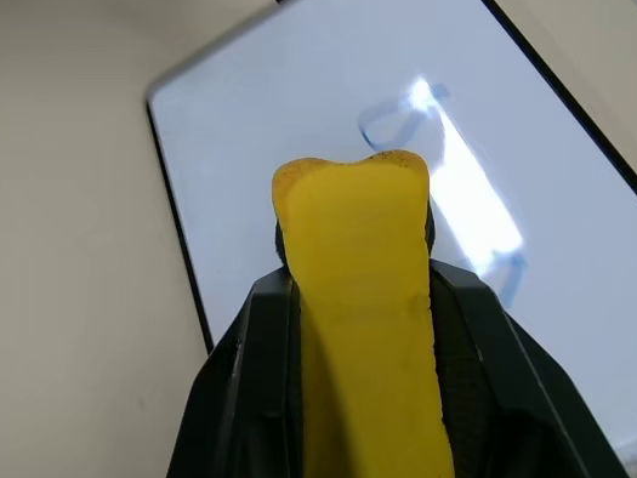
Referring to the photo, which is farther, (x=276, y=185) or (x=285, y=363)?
(x=276, y=185)

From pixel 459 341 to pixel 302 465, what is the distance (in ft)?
0.104

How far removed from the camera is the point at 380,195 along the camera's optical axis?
9.1 centimetres

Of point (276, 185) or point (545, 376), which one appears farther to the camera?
point (276, 185)

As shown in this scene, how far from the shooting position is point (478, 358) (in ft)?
0.218

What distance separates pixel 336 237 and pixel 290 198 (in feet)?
0.040

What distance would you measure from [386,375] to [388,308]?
1.1 centimetres

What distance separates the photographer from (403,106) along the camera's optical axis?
235 mm

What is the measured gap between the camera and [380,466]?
0.259ft

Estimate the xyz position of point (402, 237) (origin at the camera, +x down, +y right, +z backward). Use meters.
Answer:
(0.000, 0.015, -0.089)

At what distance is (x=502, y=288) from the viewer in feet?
0.637

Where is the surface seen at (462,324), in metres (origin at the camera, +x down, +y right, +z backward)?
(0.013, 0.022, -0.074)

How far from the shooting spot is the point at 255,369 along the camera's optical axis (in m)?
0.066

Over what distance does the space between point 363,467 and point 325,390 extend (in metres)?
0.014

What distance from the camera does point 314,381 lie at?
0.081m

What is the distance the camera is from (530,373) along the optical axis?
65 millimetres

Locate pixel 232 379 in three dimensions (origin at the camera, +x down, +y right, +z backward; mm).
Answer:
(20, -12, -67)

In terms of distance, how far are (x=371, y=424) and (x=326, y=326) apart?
1.8cm

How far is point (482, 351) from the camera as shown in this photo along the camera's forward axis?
0.067 metres
